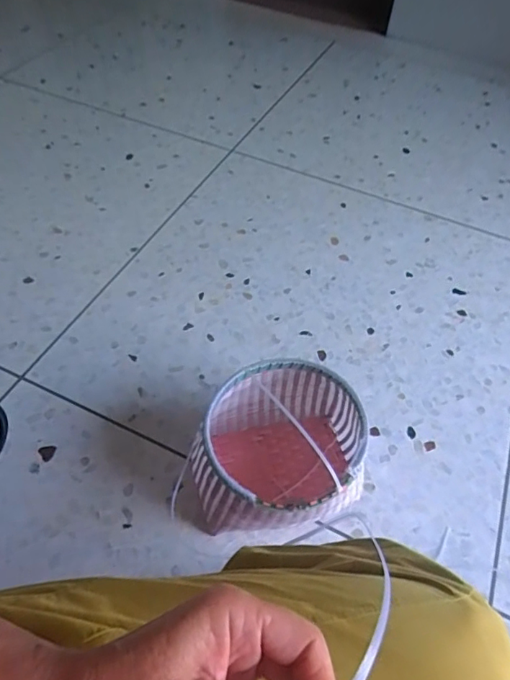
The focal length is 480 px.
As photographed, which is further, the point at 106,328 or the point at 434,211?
the point at 434,211

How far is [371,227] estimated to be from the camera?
125.7cm

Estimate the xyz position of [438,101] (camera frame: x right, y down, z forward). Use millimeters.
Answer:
(650, -847, 1716)

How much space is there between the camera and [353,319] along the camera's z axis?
106.8cm

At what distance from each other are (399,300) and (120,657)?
1020 mm

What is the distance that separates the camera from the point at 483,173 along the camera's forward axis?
1466mm

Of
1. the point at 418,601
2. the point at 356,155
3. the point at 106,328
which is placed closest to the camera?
the point at 418,601

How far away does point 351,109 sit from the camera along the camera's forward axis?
63.47 inches

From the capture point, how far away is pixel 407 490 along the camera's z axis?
842mm

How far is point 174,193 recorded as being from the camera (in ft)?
4.349

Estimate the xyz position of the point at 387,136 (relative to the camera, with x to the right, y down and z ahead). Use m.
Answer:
(0.424, -0.652, 1.552)

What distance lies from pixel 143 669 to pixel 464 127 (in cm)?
180.9

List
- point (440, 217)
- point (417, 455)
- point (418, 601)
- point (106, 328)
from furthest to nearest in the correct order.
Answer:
point (440, 217), point (106, 328), point (417, 455), point (418, 601)

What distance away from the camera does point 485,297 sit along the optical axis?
3.726 ft

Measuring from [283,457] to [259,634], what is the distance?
2.102ft

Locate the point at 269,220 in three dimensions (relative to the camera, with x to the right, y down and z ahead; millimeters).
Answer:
(38, -310, 1258)

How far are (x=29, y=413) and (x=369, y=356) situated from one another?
672 mm

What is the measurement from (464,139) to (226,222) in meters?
0.890

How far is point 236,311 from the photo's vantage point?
3.536 ft

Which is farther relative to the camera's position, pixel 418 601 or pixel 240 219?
pixel 240 219

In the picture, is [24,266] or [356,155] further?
[356,155]

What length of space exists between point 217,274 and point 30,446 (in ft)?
1.762

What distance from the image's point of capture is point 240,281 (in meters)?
1.121
